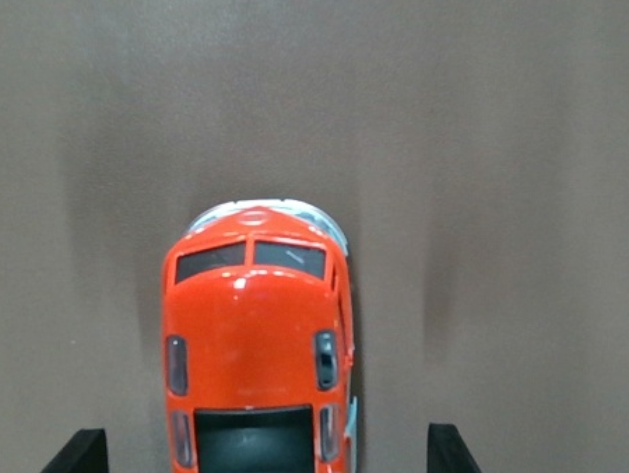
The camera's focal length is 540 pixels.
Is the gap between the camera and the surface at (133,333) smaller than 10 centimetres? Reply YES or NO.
NO
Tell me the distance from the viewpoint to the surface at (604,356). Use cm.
About 18.0 centimetres
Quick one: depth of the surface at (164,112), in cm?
About 16.6 centimetres
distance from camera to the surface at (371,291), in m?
About 0.175 metres
